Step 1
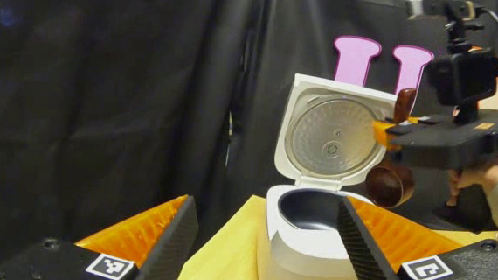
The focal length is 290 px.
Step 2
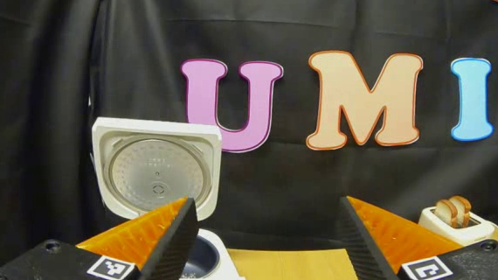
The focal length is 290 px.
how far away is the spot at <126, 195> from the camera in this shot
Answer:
20.4 in
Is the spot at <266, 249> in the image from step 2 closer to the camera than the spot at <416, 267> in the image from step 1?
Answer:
Nope
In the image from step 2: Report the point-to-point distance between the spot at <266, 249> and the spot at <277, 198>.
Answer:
8.4 in
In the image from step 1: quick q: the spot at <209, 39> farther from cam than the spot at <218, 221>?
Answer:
Nope
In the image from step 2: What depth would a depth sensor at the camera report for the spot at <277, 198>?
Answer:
31.2 in
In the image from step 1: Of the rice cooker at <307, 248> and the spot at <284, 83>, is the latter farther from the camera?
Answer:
Yep
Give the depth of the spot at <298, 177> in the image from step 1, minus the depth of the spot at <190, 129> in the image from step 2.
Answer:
5.4 in
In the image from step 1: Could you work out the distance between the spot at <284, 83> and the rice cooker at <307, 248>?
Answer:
24.2 in
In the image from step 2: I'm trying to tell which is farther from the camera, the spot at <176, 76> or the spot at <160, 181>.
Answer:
The spot at <176, 76>
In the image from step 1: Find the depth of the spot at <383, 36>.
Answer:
28.1 in
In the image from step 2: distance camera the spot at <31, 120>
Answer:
20.8 in
